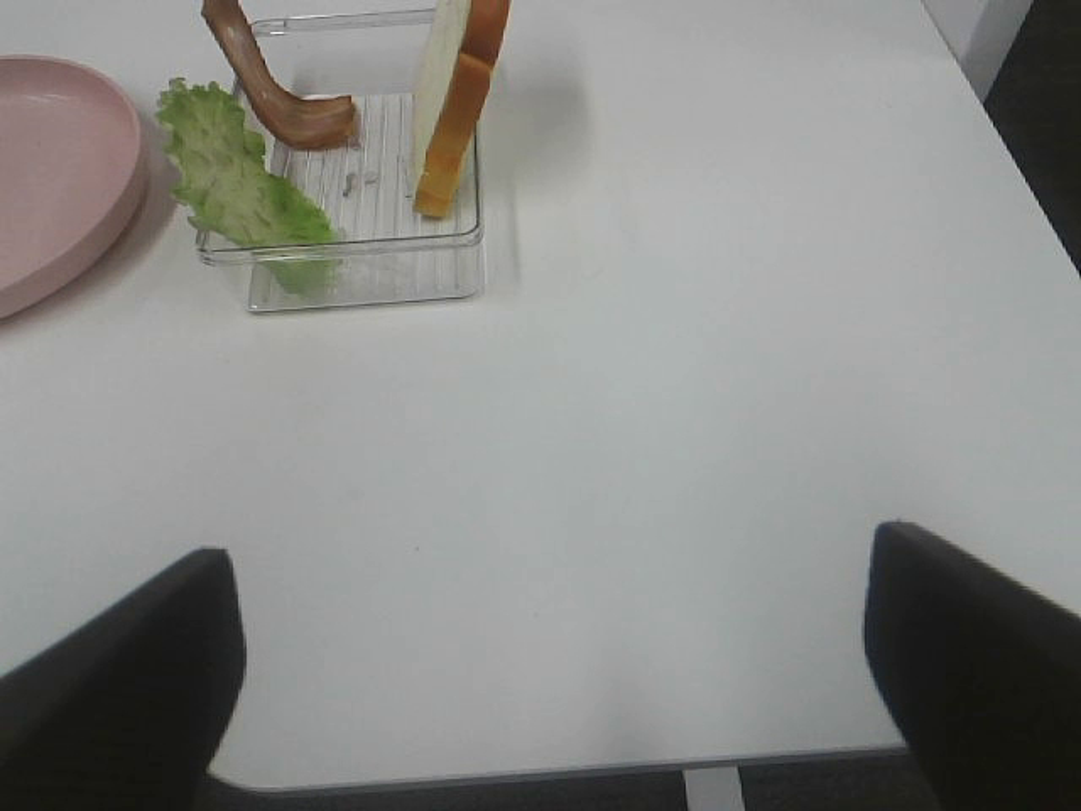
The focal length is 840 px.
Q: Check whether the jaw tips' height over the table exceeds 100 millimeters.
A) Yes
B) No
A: A
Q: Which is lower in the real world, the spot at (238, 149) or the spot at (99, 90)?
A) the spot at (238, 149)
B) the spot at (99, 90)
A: B
